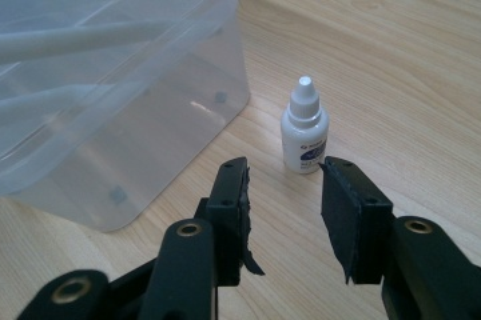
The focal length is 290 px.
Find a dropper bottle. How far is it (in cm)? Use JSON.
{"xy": [303, 127], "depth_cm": 17.3}
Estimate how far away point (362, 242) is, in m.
0.075
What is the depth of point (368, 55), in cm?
26.8
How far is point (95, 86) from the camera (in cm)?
13.9
